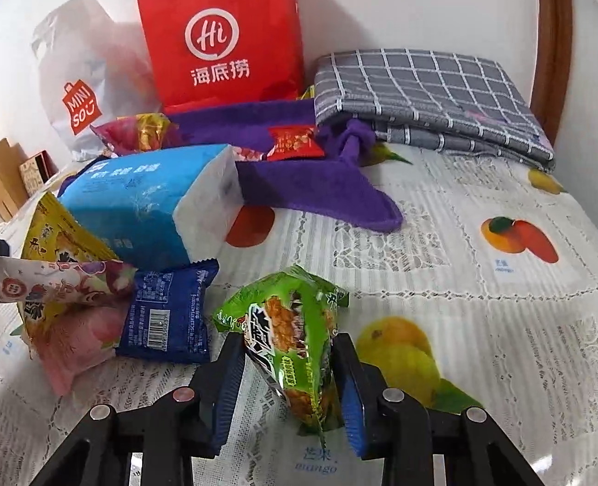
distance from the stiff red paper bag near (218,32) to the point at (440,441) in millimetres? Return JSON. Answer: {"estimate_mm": 462}
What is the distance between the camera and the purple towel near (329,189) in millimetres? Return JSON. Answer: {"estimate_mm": 203}
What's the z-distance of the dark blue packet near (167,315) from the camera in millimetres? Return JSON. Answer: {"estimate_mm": 135}
